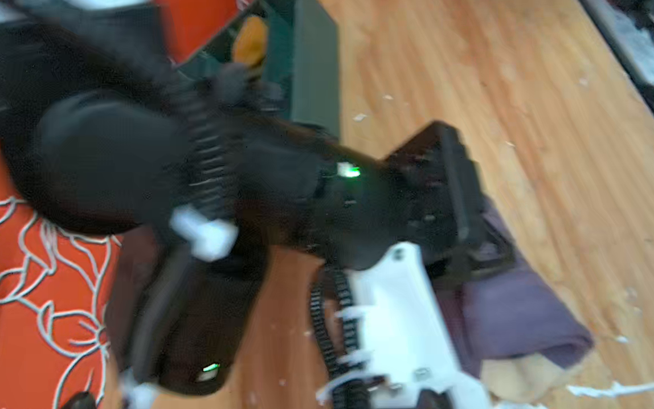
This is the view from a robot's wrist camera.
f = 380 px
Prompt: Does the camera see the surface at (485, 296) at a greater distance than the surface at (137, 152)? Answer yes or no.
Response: Yes

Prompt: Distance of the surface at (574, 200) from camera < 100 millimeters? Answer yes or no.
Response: No

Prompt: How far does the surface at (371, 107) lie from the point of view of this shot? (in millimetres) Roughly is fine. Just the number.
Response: 398

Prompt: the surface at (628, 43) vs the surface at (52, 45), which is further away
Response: surface at (628, 43)

